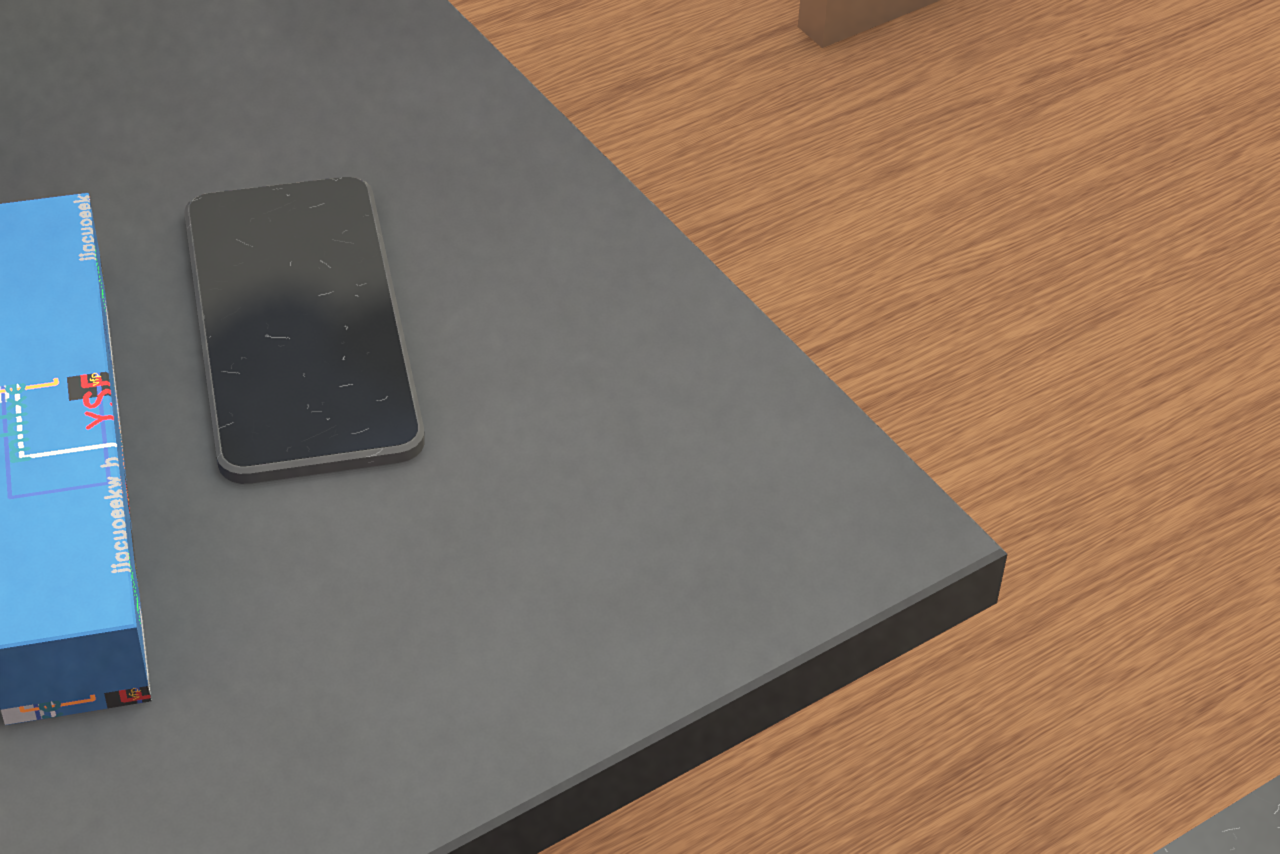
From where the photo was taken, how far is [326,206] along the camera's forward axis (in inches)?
34.97

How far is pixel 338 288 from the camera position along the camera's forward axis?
0.857 meters

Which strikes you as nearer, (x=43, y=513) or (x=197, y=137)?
(x=43, y=513)

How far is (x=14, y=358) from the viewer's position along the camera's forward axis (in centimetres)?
78.6

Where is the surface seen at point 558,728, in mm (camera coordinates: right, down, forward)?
(-25, 94, 734)

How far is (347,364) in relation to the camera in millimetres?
831

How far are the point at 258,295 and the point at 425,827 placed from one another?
9.20 inches

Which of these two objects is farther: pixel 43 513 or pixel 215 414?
pixel 215 414

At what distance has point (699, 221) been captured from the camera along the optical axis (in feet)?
6.766

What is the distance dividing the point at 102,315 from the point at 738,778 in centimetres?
93.2

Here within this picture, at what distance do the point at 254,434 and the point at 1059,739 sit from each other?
1005mm

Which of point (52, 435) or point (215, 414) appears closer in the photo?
point (52, 435)

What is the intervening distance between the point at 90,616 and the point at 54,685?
2.7cm

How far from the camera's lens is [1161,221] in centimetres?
207.9

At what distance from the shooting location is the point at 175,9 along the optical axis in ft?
3.228

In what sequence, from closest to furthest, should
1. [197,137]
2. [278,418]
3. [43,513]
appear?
[43,513] → [278,418] → [197,137]

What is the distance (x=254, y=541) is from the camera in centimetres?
78.4

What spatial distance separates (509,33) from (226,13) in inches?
50.19

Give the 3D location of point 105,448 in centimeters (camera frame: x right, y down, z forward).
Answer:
(-17.1, 0.7, 75.9)

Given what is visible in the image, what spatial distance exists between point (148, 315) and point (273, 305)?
0.047m

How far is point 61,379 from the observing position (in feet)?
2.558

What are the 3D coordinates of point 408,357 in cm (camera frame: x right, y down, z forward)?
(-8.2, -2.5, 83.6)

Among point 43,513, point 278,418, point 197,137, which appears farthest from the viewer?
point 197,137
